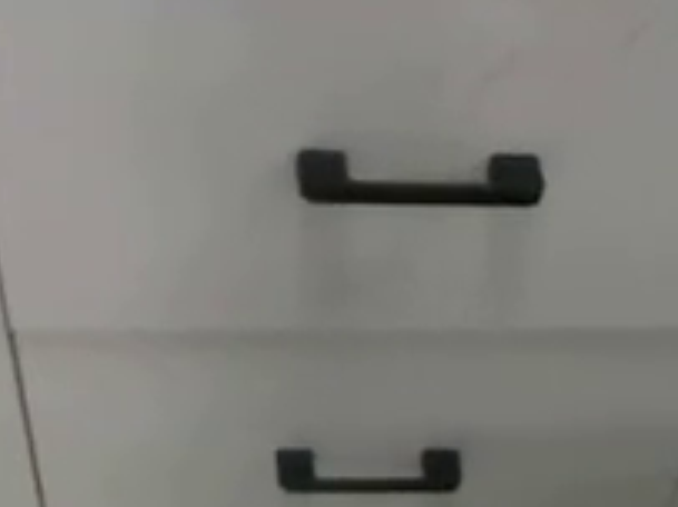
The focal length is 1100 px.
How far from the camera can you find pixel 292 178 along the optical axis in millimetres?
472

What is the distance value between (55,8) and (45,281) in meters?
0.144

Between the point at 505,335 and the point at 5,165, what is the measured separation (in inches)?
10.15

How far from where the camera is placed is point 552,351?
56.9 cm

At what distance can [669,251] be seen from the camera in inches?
20.60

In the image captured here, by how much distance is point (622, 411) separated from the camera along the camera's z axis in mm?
612

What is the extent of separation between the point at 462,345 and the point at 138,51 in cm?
23.1

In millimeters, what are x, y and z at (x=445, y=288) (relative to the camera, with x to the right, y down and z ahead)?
(49, 16, 528)

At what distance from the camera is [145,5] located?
407 millimetres

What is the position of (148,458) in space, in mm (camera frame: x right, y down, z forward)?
(-105, 113, 601)

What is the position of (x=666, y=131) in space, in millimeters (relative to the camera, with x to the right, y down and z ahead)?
(136, -52, 477)

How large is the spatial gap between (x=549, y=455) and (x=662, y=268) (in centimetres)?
15.1

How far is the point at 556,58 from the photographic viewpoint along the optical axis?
445mm

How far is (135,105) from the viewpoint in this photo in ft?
1.436

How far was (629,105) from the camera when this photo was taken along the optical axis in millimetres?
465

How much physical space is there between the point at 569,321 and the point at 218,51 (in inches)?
9.06

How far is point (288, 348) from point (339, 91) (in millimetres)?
156

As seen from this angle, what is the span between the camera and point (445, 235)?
50.3 centimetres
